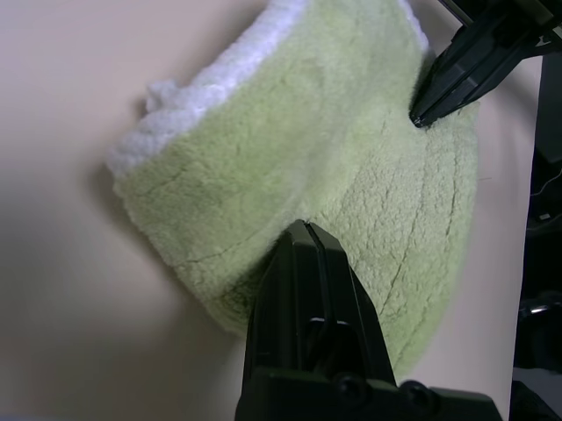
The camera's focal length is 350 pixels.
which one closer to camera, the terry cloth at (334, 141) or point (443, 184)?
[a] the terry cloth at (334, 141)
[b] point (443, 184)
a
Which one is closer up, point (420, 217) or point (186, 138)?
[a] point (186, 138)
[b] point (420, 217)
a
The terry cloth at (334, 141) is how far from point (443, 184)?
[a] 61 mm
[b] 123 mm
a
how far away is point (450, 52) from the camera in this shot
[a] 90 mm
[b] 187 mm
b
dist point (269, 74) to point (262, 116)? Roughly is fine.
15 mm
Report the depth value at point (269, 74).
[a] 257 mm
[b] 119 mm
b
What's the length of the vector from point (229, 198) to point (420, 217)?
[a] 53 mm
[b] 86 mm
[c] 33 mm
b
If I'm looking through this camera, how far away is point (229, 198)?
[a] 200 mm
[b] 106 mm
b
